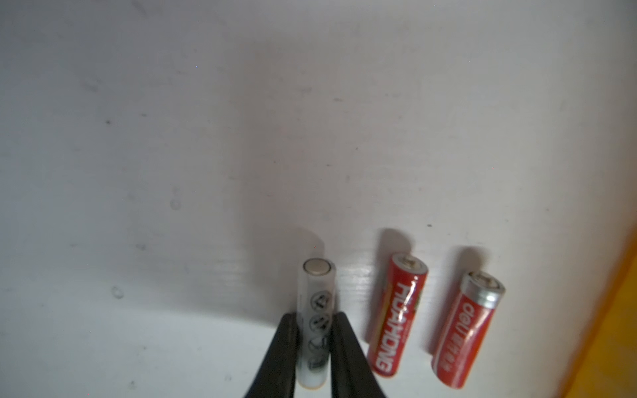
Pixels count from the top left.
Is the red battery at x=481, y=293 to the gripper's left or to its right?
Hmm, right.
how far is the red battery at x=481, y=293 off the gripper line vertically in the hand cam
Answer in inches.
Estimate: 0.8 in up.
